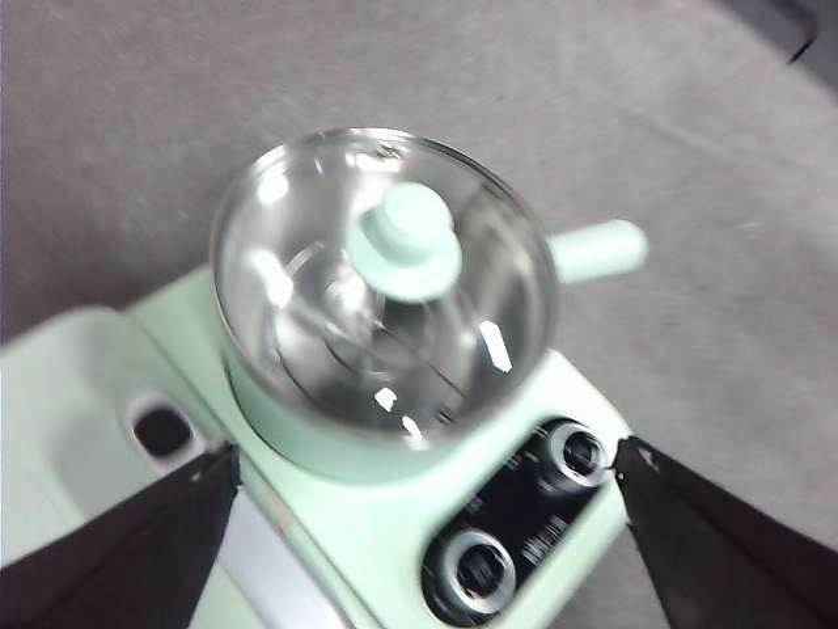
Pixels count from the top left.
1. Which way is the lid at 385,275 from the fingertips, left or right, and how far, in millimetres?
left 19 mm
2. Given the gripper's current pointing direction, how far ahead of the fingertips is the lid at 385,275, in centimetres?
12.6 cm
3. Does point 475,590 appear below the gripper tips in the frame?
yes
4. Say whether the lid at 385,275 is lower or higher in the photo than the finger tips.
higher
